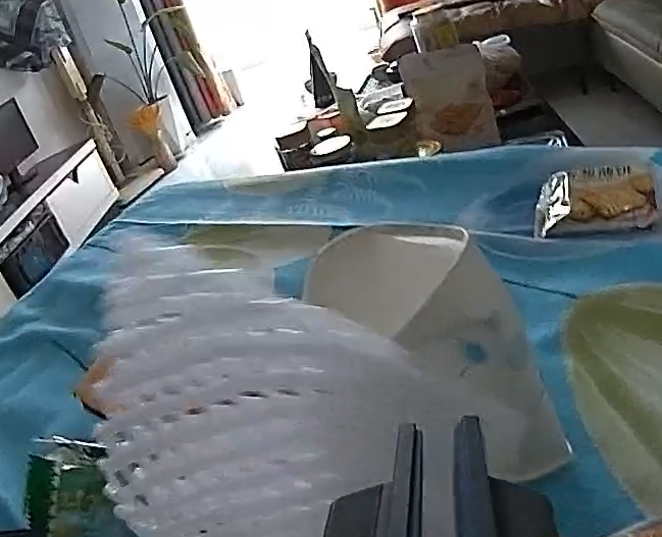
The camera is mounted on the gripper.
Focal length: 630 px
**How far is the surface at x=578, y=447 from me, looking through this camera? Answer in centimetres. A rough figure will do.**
approximately 18 cm

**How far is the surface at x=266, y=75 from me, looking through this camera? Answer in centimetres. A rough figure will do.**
approximately 392 cm

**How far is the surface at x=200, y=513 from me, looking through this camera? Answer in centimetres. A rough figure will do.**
approximately 16 cm

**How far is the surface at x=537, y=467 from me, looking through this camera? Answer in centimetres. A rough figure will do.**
approximately 17 cm

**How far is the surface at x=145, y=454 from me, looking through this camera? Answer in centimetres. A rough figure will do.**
approximately 16 cm

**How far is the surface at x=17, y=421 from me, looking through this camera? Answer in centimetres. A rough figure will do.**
approximately 32 cm

